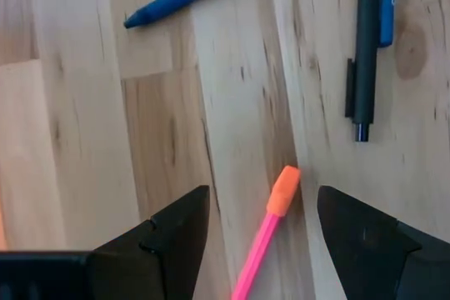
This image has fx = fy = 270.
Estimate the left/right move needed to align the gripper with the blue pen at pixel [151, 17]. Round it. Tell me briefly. 0.06 m left, approximately.
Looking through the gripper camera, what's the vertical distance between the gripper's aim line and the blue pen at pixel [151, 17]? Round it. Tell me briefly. Shift 0.07 m up to line up.
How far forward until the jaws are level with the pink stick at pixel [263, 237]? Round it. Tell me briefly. Approximately 0.02 m.
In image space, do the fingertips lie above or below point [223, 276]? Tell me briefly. In the camera image, the fingertips are above point [223, 276].
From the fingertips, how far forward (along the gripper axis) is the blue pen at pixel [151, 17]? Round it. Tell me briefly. Around 0.07 m to go.
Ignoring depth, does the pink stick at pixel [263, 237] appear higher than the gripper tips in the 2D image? No.
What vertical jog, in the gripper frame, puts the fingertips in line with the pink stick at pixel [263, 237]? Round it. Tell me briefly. The gripper should go 0.03 m down.
